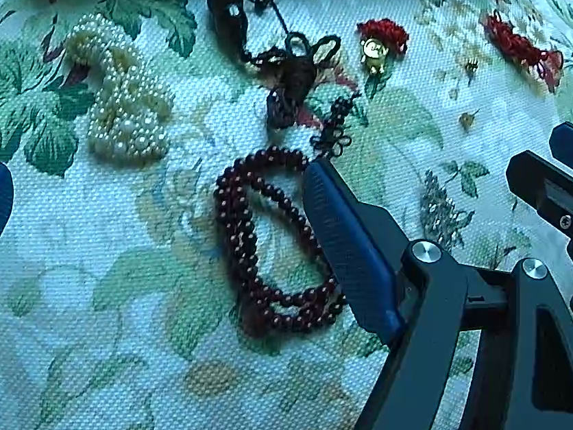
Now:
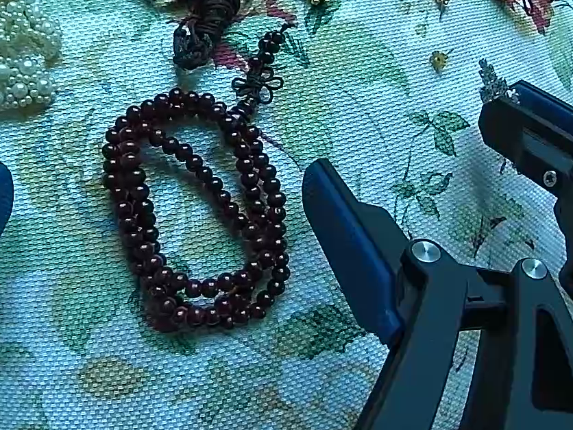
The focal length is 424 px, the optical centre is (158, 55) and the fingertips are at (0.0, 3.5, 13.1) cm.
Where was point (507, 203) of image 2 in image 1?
[517, 235]
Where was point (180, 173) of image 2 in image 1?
[272, 212]
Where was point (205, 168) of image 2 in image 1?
[293, 207]
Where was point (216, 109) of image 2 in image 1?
[303, 162]
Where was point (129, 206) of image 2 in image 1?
[237, 238]
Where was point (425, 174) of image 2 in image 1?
[454, 212]
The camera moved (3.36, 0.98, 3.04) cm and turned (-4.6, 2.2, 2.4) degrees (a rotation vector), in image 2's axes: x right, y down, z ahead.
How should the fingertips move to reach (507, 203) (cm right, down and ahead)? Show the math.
Match in image 1: (517, 235)
Lens distortion: too large to triangulate
Estimated depth ≈ 11.8 cm
Right of the camera ≈ 14.0 cm
Down from the camera ≈ 5.9 cm
Offset = (right, down, depth) - fingertips = (14.0, 5.9, 11.8) - (0.0, 3.5, 13.1) = (14.0, 2.4, -1.3) cm
Would the fingertips close on that exact spot? no
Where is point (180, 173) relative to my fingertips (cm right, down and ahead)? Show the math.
Match in image 1: (272, 212)
Lens distortion: too large to triangulate
Estimated depth ≈ 12.9 cm
Right of the camera = (x - centre x) × depth / focal length = (180 - 158) × 12.9 / 424 = 0.7 cm
Down from the camera = (y - centre y) × depth / focal length = (173 - 55) × 12.9 / 424 = 3.6 cm
Offset = (right, down, depth) - fingertips = (0.7, 3.6, 12.9) - (0.0, 3.5, 13.1) = (0.7, 0.1, -0.2) cm
Would the fingertips close on that exact spot? yes
